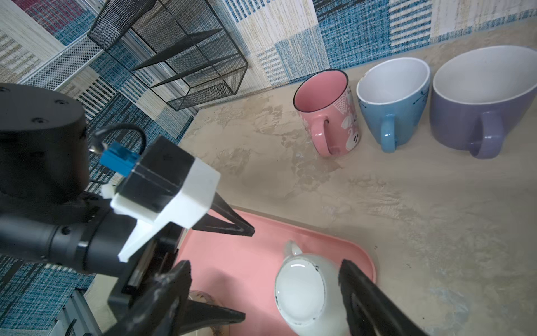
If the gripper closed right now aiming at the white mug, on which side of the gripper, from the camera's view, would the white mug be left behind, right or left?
right

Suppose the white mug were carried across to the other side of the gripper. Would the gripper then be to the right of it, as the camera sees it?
yes

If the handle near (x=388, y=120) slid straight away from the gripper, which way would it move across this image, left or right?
right

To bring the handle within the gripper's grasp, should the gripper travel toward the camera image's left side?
no

